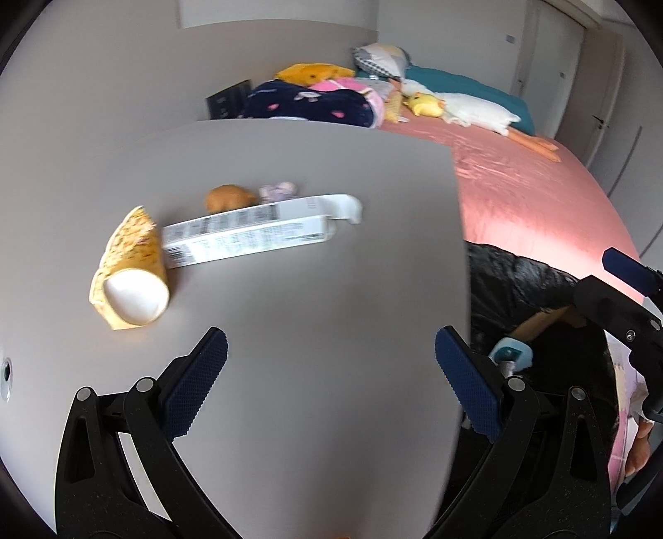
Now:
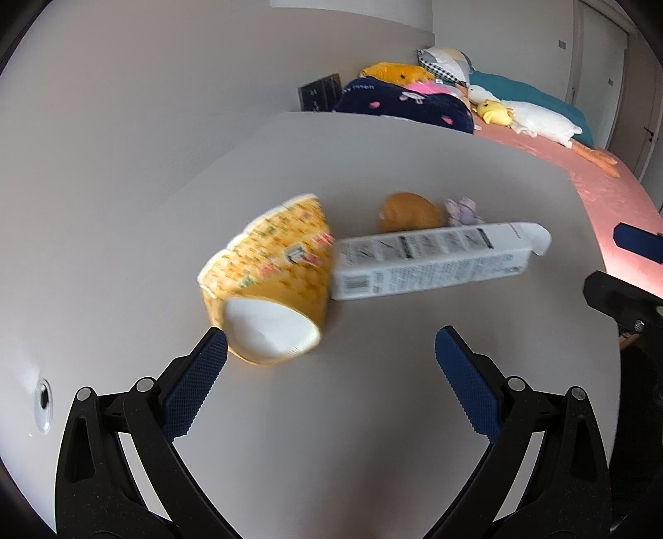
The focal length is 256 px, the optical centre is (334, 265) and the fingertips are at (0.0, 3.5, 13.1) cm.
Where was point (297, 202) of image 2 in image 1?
[131, 215]
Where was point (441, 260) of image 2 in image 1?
[227, 232]
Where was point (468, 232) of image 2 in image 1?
[260, 208]
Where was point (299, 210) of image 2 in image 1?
[133, 219]
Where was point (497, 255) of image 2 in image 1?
[281, 224]
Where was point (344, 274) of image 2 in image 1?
[165, 248]
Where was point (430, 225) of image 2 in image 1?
[236, 207]
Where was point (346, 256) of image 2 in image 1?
[168, 235]
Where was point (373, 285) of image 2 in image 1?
[187, 255]
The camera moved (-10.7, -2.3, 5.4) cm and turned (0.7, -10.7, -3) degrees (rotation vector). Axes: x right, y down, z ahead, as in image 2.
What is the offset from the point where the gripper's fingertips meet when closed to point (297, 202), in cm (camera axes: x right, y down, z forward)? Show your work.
Same point in image 1: (131, 215)
Lens distortion: too large to triangulate
Depth ≈ 15.3 cm
Right of the camera = (x - centre x) × depth / focal length = (297 - 334) × 15.3 / 256 = -2.2 cm
Down from the camera = (y - centre y) × depth / focal length = (202 - 265) × 15.3 / 256 = -3.8 cm
Offset = (right, down, depth) - fingertips = (-2.2, -3.8, 15.3) - (0.0, 3.5, 13.1) = (-2.2, -7.3, 2.2) cm
Between the fingers? no
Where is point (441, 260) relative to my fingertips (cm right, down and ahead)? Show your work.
Same point in image 1: (227, 232)
Lens distortion: too large to triangulate
Depth ≈ 13.9 cm
Right of the camera ≈ 6.2 cm
Down from the camera ≈ -0.3 cm
Offset = (right, down, depth) - fingertips = (6.2, -0.3, 13.9) - (0.0, 3.5, 13.1) = (6.2, -3.8, 0.8) cm
Between the fingers? no
